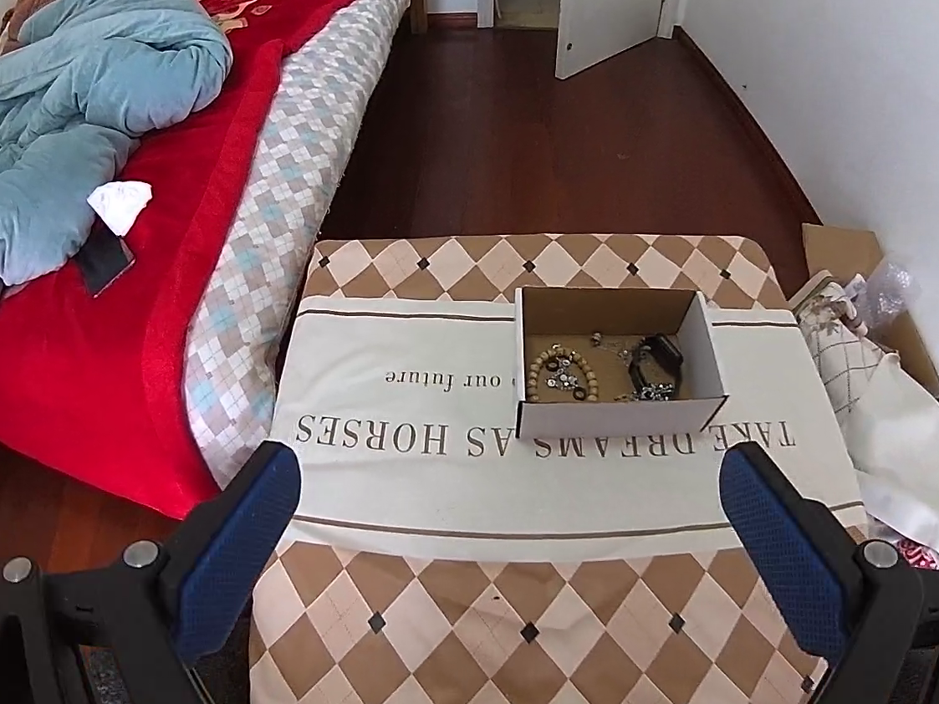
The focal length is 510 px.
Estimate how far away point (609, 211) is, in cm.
134.2
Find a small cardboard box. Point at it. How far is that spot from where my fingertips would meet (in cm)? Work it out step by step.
Where the fingertips would meet: at (506, 428), depth ≈ 13.1 cm
Small cardboard box: at (552, 313), depth ≈ 50.4 cm
Forward = object depth − fingertip depth = 50.4 − 13.1 = 37.3 cm
Right of the fingertips ≈ 4.5 cm
Down from the fingertips ≈ -1.6 cm
Straight-line distance = √(forward² + right² + down²) = √(37.3² + 4.5² + (-1.6)²) = 37.6 cm
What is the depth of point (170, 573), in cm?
6.0
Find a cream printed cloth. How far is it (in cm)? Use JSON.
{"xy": [482, 612], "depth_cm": 34.8}
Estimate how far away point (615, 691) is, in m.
0.304
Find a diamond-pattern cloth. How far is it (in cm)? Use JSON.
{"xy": [399, 676], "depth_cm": 30.9}
